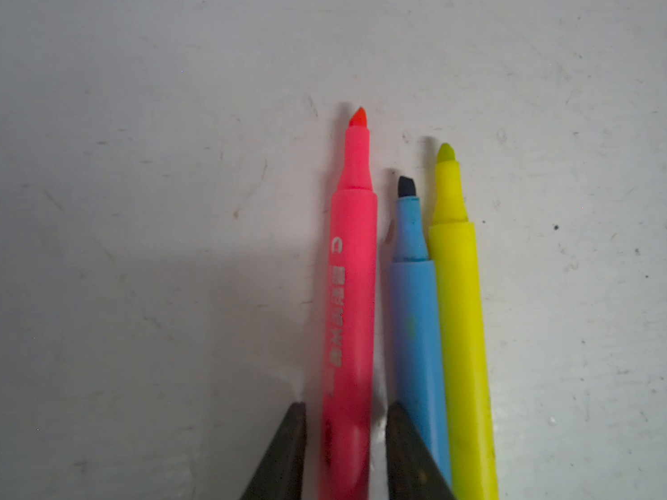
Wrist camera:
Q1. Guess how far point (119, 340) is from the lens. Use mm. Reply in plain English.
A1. Measured from the camera, point (119, 340) is 93 mm away.

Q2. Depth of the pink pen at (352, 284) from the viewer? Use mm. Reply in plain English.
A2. In this image, the depth of the pink pen at (352, 284) is roughly 90 mm.

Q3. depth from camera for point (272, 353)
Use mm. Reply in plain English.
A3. In camera coordinates, point (272, 353) has a depth of 99 mm.

